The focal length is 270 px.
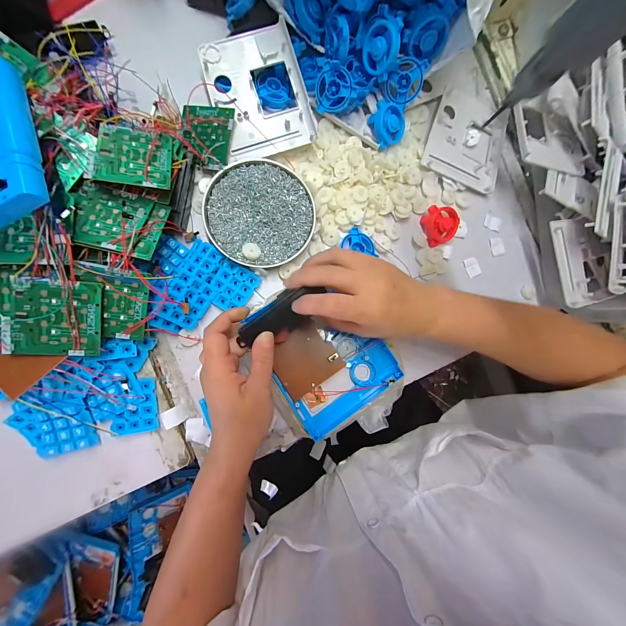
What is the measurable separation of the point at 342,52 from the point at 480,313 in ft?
1.155

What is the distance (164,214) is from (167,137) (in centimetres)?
9.0

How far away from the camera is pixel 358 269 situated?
0.805ft

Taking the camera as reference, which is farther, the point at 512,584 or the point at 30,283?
the point at 30,283

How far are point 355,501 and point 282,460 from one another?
0.157m

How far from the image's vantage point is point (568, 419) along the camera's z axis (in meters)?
0.263

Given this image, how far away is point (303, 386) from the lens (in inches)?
12.51

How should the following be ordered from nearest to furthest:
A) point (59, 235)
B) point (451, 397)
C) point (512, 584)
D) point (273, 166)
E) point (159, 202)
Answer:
point (512, 584), point (59, 235), point (159, 202), point (273, 166), point (451, 397)

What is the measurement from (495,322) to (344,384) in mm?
174

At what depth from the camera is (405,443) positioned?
0.353m

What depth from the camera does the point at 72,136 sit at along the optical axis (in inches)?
10.36

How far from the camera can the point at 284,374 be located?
0.322 meters

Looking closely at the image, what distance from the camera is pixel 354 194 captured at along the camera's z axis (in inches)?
14.41

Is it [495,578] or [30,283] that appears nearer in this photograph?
[495,578]

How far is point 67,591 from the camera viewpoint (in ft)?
1.646

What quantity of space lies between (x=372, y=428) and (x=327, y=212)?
0.285 metres

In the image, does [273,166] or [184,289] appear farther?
[273,166]

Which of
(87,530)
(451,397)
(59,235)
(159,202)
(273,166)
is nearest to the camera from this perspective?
(59,235)

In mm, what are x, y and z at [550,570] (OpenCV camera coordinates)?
(159, 173, 180)

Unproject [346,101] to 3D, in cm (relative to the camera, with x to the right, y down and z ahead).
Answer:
(4.5, -28.1, 35.7)

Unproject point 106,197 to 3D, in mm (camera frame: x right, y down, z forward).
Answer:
(-215, -120, 279)

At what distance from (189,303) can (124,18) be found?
1.239 ft

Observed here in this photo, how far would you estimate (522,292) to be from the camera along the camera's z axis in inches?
16.37
